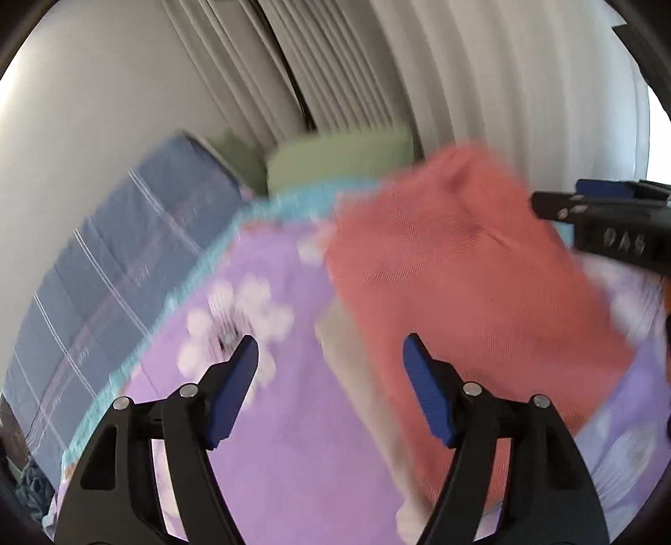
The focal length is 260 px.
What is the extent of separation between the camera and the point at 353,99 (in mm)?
653

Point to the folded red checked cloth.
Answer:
(461,284)

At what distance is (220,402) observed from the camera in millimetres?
68

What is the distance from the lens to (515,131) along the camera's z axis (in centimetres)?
47.7

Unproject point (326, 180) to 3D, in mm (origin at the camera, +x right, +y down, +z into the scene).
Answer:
(-19, -245, 660)

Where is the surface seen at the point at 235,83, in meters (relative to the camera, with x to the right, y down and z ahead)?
(-0.426, -0.823, 0.845)

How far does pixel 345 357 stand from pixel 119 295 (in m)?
0.808

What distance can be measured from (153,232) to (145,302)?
0.238 metres

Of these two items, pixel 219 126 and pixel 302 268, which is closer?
pixel 302 268

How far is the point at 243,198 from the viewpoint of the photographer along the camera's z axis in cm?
82.2

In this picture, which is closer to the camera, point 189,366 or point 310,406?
point 310,406

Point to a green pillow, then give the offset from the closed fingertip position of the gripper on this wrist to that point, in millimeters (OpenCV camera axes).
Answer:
(335, 159), offset (7, -338, 522)

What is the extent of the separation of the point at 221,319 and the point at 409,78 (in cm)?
75.4

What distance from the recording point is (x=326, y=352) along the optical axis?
28.4 cm

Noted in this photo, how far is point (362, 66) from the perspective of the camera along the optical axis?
1.764ft

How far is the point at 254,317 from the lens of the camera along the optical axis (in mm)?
416

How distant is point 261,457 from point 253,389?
114 millimetres

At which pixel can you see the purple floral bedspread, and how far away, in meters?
(259, 460), 0.211 meters

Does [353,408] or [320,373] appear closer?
[353,408]

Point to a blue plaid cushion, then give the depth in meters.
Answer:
[125,250], 0.663 meters

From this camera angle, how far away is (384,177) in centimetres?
56.2
